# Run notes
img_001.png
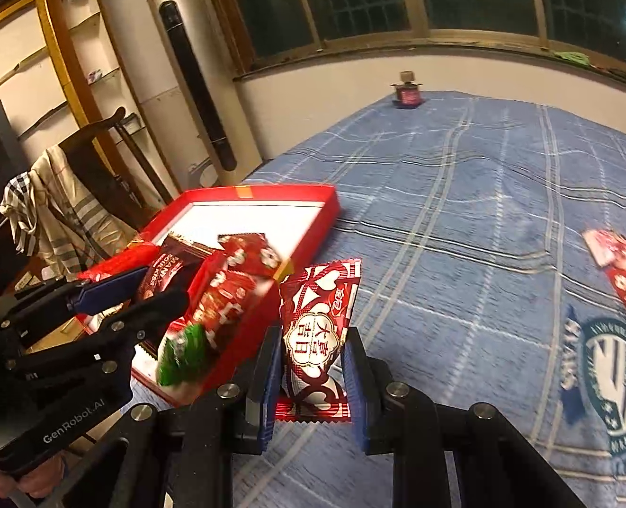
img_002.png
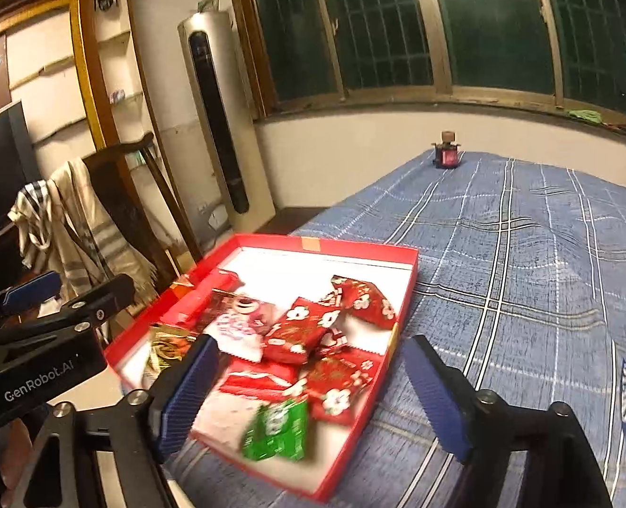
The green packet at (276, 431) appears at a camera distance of 0.17 m.
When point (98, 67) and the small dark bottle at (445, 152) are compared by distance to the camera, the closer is the small dark bottle at (445, 152).
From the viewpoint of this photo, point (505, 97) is 1.04 m away.
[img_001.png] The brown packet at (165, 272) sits 0.16 m from the camera.
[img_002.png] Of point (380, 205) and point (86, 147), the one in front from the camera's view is point (380, 205).
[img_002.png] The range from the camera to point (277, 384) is 0.20 m.
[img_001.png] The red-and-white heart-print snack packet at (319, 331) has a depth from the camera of 0.11 m.
